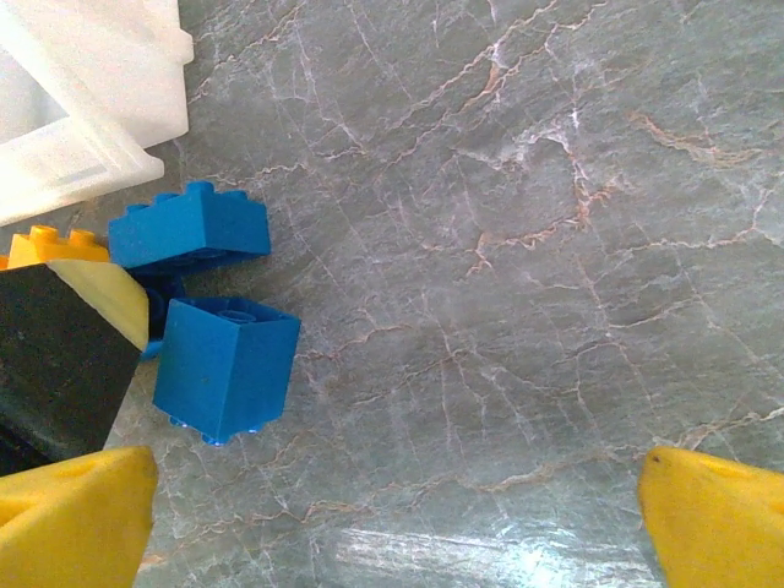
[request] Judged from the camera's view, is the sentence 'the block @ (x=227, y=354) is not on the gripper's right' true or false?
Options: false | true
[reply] true
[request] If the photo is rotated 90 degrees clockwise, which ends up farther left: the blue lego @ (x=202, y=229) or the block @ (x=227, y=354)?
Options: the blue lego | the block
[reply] the block
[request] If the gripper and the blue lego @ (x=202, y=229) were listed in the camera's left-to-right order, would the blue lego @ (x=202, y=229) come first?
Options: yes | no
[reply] yes
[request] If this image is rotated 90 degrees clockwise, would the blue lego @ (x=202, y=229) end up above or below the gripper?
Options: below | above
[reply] above
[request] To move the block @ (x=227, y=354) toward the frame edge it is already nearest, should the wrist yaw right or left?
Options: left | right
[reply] right
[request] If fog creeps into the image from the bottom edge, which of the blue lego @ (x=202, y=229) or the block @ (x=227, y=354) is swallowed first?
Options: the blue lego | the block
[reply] the block
